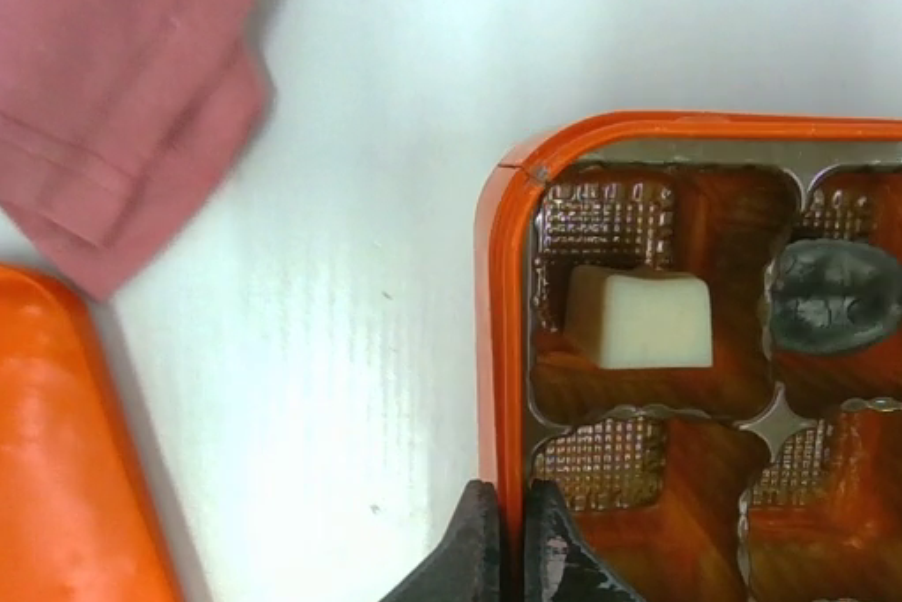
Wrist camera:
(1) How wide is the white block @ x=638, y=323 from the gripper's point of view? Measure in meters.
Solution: 0.02
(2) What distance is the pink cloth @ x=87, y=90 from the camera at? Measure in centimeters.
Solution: 17
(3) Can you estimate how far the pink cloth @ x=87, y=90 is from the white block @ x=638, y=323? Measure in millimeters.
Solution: 134
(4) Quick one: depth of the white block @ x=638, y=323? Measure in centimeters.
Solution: 14
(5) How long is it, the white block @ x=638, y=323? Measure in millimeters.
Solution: 29
